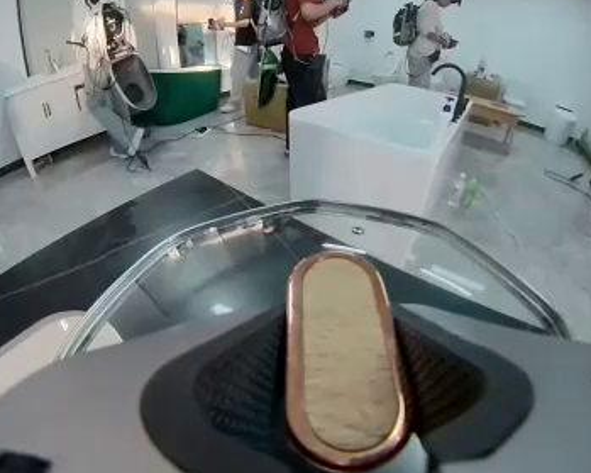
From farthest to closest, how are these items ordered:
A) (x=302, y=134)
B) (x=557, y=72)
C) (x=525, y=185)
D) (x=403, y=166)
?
(x=557, y=72), (x=525, y=185), (x=302, y=134), (x=403, y=166)

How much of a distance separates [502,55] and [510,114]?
1571 millimetres

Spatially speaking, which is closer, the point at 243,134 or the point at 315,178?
the point at 315,178

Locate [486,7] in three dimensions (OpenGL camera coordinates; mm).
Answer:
(2597, 3058, -1974)

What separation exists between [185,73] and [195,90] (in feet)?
0.753

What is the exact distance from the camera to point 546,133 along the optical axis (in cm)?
235.8

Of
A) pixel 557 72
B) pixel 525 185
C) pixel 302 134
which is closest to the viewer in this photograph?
pixel 302 134

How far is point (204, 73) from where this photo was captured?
7.961 ft

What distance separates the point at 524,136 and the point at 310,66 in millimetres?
3193

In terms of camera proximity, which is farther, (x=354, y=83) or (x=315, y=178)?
(x=354, y=83)

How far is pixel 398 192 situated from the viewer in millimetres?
935

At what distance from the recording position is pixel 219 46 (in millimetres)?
2988

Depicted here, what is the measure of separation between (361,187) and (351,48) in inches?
156.52

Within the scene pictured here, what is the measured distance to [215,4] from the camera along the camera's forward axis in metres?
2.528

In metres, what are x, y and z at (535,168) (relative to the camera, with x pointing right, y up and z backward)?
(2.344, 0.548, -1.780)

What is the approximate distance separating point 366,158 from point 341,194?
0.239 meters

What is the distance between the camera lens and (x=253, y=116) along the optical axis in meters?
2.356

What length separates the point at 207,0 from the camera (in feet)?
7.972

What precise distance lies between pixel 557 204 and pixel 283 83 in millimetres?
2585

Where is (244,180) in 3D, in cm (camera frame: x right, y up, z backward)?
(-35.0, 36.9, -170.2)

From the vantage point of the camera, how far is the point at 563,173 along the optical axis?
66.97 inches

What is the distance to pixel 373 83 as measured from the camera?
12.137 feet

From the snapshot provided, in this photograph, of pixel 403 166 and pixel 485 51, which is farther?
pixel 485 51
